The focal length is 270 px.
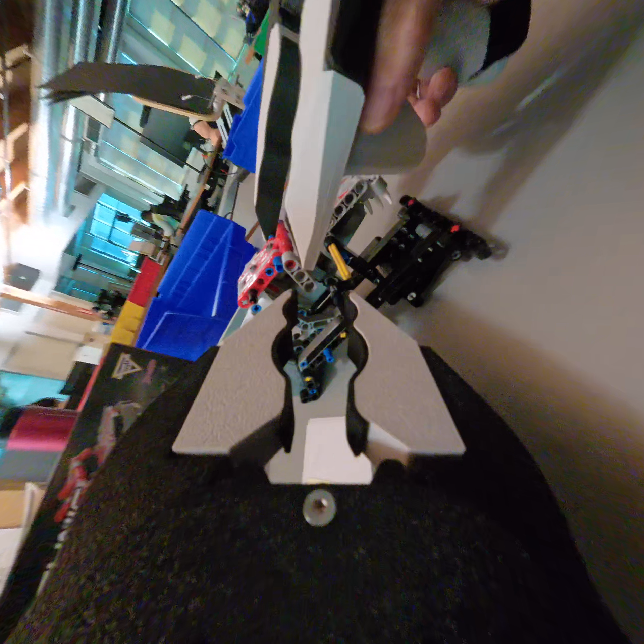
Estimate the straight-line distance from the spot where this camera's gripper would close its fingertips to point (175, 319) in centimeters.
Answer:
26.0

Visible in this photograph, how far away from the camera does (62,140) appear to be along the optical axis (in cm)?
480.6

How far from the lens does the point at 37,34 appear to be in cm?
374.3

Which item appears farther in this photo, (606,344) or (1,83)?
(1,83)

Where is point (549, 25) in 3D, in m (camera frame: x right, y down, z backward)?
(0.140, -0.183, -0.167)

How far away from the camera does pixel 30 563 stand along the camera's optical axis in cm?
18.1

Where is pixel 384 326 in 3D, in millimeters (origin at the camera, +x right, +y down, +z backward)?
(25, 2, -106)

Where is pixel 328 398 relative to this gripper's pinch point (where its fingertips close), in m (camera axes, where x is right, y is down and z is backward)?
(0.005, 0.073, -0.056)

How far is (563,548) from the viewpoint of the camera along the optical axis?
1.90 inches

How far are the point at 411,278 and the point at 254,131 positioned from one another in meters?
0.392

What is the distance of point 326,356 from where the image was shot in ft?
0.608

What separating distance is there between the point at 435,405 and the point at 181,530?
2.50 inches

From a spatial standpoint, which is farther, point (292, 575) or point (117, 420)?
point (117, 420)

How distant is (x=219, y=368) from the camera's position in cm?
8.6

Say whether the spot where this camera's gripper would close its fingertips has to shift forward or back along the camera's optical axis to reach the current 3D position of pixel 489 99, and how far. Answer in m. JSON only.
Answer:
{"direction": "forward", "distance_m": 0.031}

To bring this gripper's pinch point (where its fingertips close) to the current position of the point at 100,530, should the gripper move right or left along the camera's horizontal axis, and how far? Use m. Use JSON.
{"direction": "left", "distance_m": 0.041}

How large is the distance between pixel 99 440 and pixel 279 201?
25.3 cm

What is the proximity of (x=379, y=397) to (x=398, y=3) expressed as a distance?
12.0 centimetres

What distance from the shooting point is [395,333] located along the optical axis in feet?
0.336

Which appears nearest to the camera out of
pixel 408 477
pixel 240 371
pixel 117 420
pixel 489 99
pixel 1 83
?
pixel 408 477

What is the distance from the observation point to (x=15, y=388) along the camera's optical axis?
4996 mm

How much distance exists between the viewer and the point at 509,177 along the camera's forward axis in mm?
153

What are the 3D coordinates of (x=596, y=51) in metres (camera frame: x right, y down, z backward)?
(0.142, -0.140, -0.140)

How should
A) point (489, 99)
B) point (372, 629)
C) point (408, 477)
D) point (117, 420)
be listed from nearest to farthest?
point (372, 629), point (408, 477), point (489, 99), point (117, 420)

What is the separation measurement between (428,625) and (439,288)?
0.500ft

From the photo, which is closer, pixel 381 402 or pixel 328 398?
pixel 381 402

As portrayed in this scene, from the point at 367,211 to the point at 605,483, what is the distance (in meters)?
0.230
